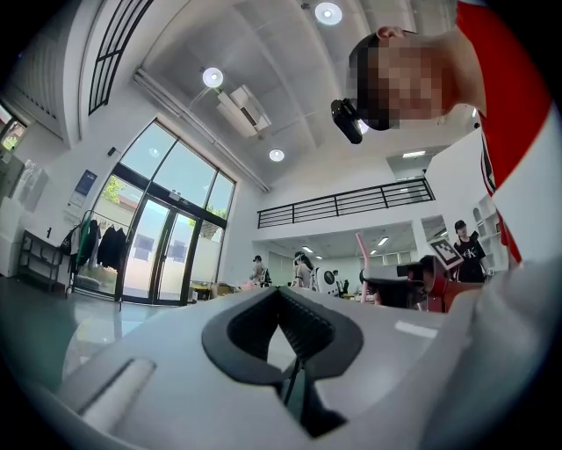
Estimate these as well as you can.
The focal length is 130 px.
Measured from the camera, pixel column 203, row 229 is 3.62 m away.
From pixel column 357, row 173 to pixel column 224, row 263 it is 5.39 m.
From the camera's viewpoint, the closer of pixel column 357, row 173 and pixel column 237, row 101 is pixel column 237, row 101.
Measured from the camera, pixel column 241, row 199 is 4.81 m away.
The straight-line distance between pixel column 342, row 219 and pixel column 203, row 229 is 4.20 m.
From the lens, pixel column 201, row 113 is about 3.13 m away.
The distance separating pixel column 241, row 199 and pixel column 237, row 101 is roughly 3.17 m.
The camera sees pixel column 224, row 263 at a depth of 3.80 m.
